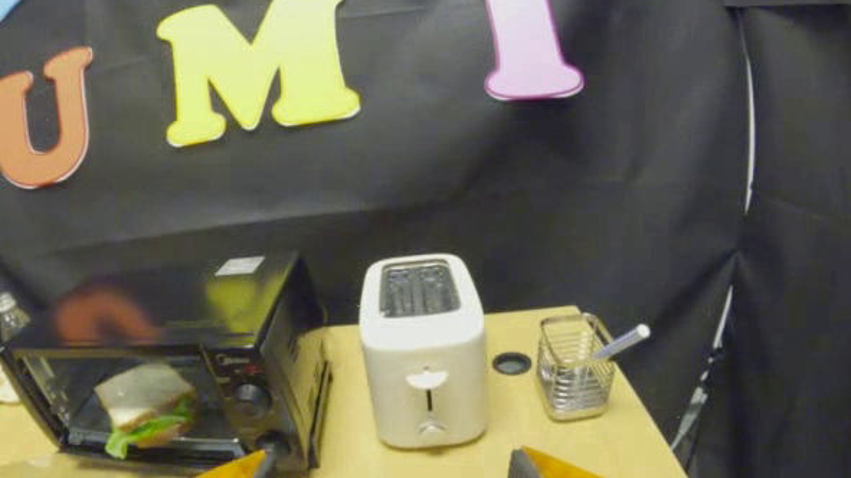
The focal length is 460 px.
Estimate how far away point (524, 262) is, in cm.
77.5
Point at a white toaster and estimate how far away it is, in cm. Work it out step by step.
Location: (422, 311)
Edge pixels: (365, 356), (484, 346)
Size in pixels = sqrt((484 - 365)^2 + (356 - 346)^2) = 119 px
Physical size: about 11.0 cm
Distance from the camera = focal length * physical size / size in pixels = 460 * 11.0 / 119 = 42.5 cm
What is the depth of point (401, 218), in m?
0.763
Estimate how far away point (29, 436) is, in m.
0.505
